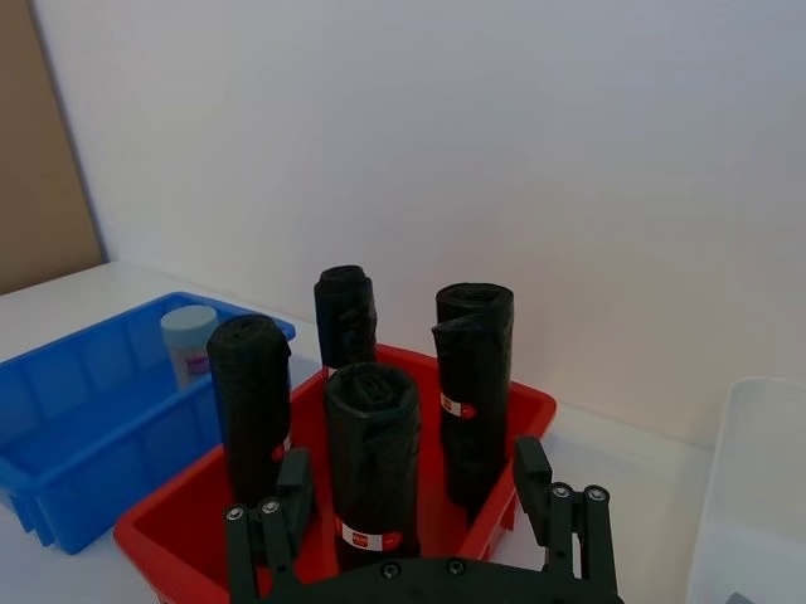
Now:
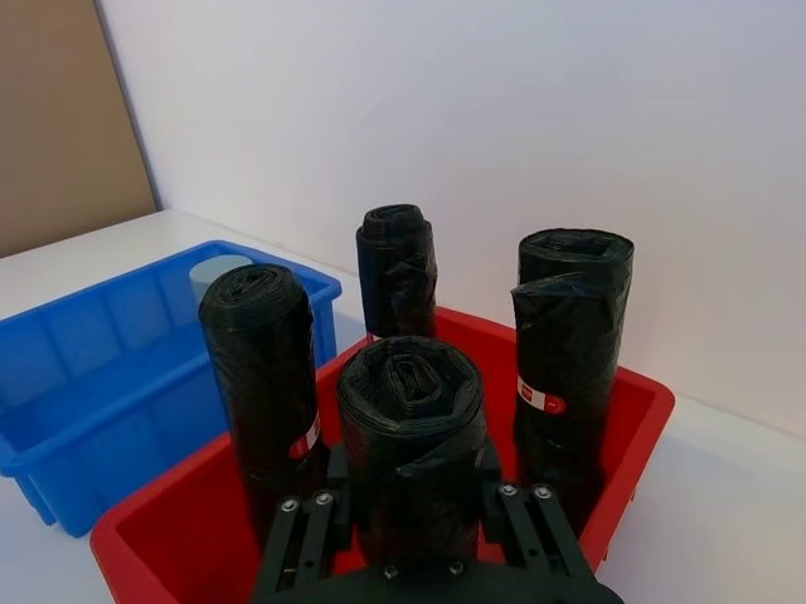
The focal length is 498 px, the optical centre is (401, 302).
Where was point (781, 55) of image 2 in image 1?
[609, 160]
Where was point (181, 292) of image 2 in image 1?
[147, 339]
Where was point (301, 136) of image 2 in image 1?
[252, 199]
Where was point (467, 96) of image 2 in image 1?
[395, 174]
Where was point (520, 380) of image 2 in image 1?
[442, 395]
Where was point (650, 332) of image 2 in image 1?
[544, 357]
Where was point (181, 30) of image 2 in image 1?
[139, 104]
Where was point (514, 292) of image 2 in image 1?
[434, 329]
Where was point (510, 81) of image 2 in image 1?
[428, 164]
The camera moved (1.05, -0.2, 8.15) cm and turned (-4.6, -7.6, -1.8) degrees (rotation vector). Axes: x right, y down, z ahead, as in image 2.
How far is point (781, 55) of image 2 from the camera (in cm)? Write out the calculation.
Match in image 1: (609, 160)
Lens distortion: small
Without the rotation = (609, 160) rotated by (4.6, 7.6, 1.8) degrees = (704, 112)
Disparity in x = 704 - 781 = -77 px
Pixels from centre = 704 - 401 = 303 px
Depth = (focal length * move right - pixels from centre * move ahead) / disparity = (498 * 1.05 - 303 * 8.15) / (-77) = (522.9 - 2469.45) / (-77) = -1946.55 / (-77) = 25.3 cm
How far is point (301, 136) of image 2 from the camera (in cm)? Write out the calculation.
Match in image 1: (252, 199)
Lens distortion: small
Without the rotation = (252, 199) rotated by (4.6, 7.6, 1.8) degrees = (323, 157)
Disparity in x = 323 - 301 = 22 px
Pixels from centre = 323 - 401 = -78 px
Depth = (focal length * move right - pixels from centre * move ahead) / disparity = (498 * 1.05 - (-78) * 8.15) / 22 = (522.9 - (-635.7)) / 22 = 1158.6 / 22 = 52.7 cm
